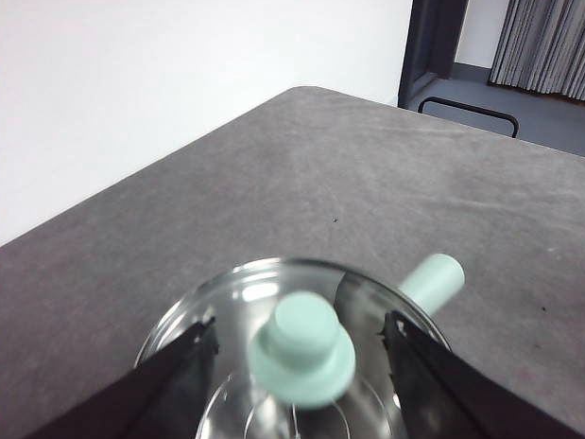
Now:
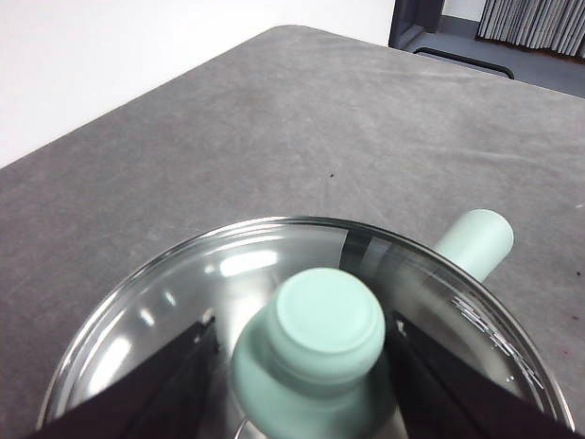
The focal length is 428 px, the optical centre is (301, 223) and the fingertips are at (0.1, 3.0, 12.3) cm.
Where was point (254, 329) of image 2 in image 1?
[261, 332]
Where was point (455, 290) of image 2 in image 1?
[409, 317]
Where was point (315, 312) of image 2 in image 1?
[298, 318]
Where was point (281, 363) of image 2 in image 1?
[276, 348]
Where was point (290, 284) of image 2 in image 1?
[283, 302]
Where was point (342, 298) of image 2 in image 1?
[315, 311]
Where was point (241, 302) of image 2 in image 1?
[257, 319]
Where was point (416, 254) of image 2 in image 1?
[382, 289]
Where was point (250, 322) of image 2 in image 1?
[259, 328]
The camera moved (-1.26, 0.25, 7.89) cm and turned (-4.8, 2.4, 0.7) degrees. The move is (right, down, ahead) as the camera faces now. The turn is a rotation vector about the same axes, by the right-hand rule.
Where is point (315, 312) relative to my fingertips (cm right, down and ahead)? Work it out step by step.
Match in image 1: (298, 318)
Lens distortion: small
Corrected for the turn = (298, 318) rotated by (4.8, -2.4, -0.7) degrees = (281, 281)
Parallax in x = 281 − 315 = -34 px
Pixels from centre = 281 − 301 = -20 px
Depth = (focal length × move right − pixels from centre × move ahead) ÷ parallax = (428 × (-1.26) − (-20) × 7.89) ÷ (-34) = (-539.28 − (-157.8)) ÷ (-34) = -381.48 ÷ (-34) = 11.2 cm
Right of the camera = (x − centre x) × depth ÷ focal length = (315 − 301) × 11.2 ÷ 428 = 0.4 cm
Down from the camera = (y − centre y) × depth ÷ focal length = (312 − 223) × 11.2 ÷ 428 = 2.3 cm
From the fingertips = (right, down, depth) − fingertips = (0.4, 2.3, 11.2) − (0.1, 3.0, 12.3) = (0.3, -0.7, -1.1) cm
Between the fingers? maybe
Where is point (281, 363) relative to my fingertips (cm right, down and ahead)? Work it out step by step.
Match in image 1: (276, 348)
Lens distortion: small
Corrected for the turn = (276, 348) rotated by (4.8, -2.4, -0.7) degrees = (260, 311)
Parallax in y = 311 − 363 = -52 px
Pixels from centre = 311 − 223 = 88 px
Depth = (focal length × move down − pixels from centre × move ahead) ÷ parallax = (428 × 0.25 − 88 × 7.89) ÷ (-52) = (107 − 694.32) ÷ (-52) = -587.32 ÷ (-52) = 11.3 cm
Right of the camera = (x − centre x) × depth ÷ focal length = (281 − 301) × 11.3 ÷ 428 = -0.5 cm
Down from the camera = (y − centre y) × depth ÷ focal length = (363 − 223) × 11.3 ÷ 428 = 3.7 cm
From the fingertips = (right, down, depth) − fingertips = (-0.5, 3.7, 11.3) − (0.1, 3.0, 12.3) = (-0.6, 0.7, -1.0) cm
Between the fingers? yes
